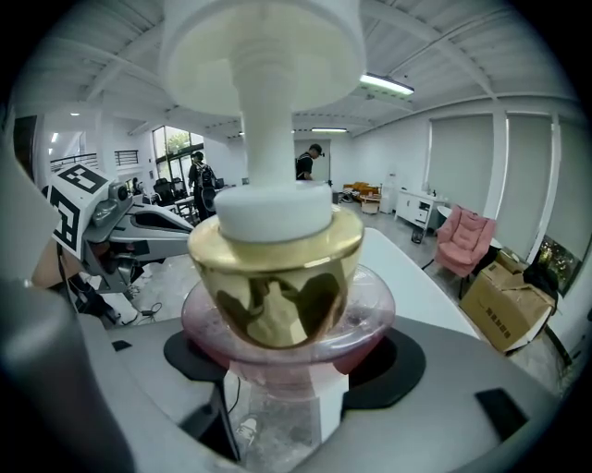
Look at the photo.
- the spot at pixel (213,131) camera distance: 11.9 ft.
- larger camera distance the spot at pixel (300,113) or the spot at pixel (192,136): The spot at pixel (192,136).
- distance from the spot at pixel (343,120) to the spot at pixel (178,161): 24.4 ft.
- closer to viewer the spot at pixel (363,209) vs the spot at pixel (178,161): The spot at pixel (363,209).
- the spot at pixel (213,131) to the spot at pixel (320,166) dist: 14.4 ft.
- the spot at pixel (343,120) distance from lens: 11.5 ft.
